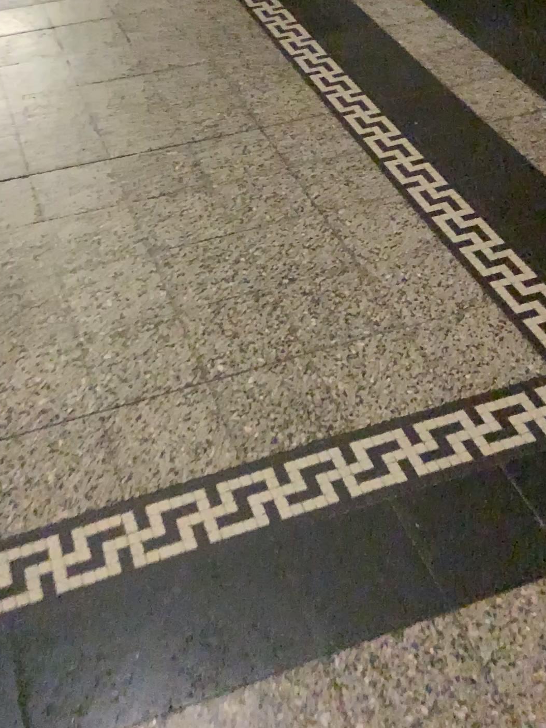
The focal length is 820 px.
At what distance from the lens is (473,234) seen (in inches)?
71.4

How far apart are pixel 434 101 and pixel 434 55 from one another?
279 mm

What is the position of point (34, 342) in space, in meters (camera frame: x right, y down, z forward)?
(-0.46, -0.04, 1.59)

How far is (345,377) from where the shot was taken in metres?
1.52

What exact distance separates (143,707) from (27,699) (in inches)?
6.2

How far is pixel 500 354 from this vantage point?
1.56 metres

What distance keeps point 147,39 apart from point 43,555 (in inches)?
70.7

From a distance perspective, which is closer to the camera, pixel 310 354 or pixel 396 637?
pixel 396 637

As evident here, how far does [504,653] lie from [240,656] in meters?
0.36

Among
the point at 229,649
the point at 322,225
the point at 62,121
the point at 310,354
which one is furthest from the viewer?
the point at 62,121

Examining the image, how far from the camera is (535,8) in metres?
2.61

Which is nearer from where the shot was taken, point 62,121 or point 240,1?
point 62,121

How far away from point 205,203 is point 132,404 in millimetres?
621

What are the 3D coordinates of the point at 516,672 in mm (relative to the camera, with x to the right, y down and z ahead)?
(328, 415, 1157)

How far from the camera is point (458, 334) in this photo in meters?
1.60

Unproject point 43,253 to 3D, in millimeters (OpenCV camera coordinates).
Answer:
(-505, -243, 1781)

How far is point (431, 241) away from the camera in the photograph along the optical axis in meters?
1.80

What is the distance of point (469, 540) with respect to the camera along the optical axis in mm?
1298

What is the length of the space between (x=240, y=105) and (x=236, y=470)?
3.98 feet

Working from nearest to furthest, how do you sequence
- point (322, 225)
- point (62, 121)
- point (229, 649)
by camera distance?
point (229, 649), point (322, 225), point (62, 121)

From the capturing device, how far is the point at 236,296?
1.68 meters

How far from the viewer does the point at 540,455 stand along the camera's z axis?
1.40 meters
